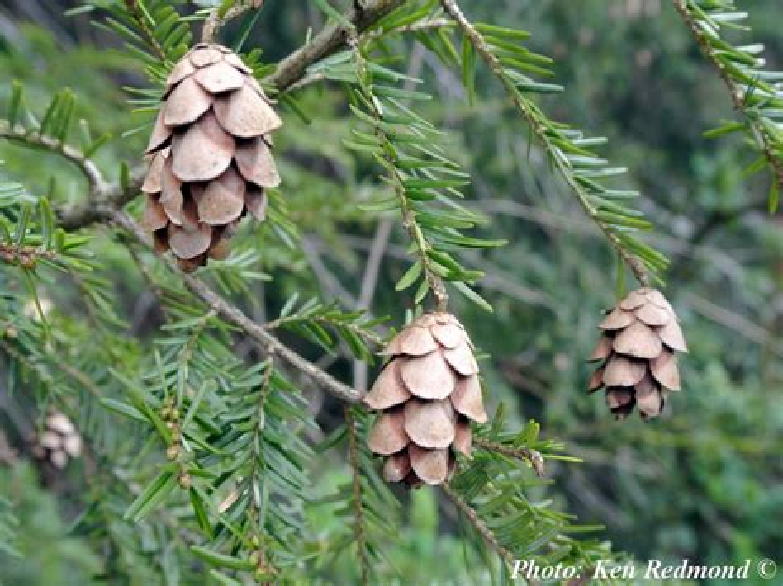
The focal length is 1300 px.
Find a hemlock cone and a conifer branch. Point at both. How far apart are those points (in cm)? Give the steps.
Hemlock cone: at (208, 155), depth ~ 13.6 cm
Conifer branch: at (398, 185), depth ~ 15.2 cm
Difference across the image ~ 2.0 cm
Depth difference = 15.2 - 13.6 = 1.6 cm
Distance = sqrt(difference across the image**2 + depth difference**2) = sqrt(2.0**2 + 1.6**2) = 2.6 cm
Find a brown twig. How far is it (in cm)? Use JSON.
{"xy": [246, 322], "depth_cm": 16.9}
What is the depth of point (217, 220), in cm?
13.7
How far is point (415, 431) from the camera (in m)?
0.145
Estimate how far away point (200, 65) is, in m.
0.138
